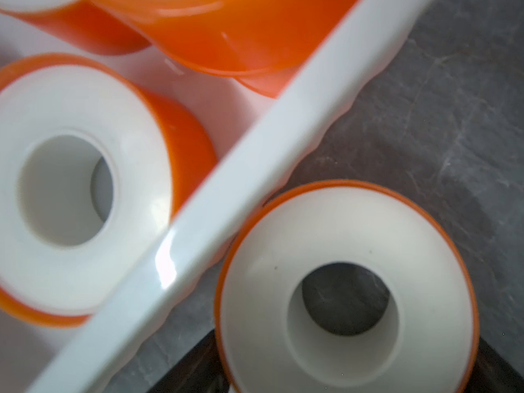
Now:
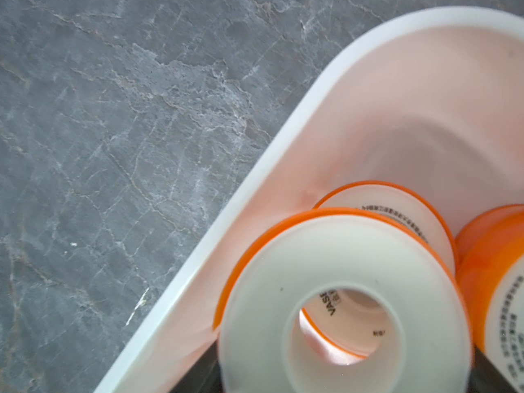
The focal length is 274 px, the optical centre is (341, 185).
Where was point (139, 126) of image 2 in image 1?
out of view
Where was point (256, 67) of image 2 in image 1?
out of view
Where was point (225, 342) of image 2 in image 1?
moved
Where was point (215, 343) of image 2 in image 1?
moved
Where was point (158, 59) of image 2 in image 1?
out of view
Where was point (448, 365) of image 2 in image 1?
moved
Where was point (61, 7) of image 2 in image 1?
out of view
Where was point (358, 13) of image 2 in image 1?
out of view
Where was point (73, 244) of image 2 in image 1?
out of view
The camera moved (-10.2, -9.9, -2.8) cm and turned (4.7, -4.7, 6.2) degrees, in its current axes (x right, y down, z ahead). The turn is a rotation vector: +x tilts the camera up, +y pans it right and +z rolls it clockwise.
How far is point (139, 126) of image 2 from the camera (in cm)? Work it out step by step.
In image 1: out of view, so can't triangulate
Estimated depth ≈ 17.4 cm
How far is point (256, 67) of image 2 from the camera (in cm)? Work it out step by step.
In image 1: out of view, so can't triangulate
Estimated depth ≈ 16.4 cm
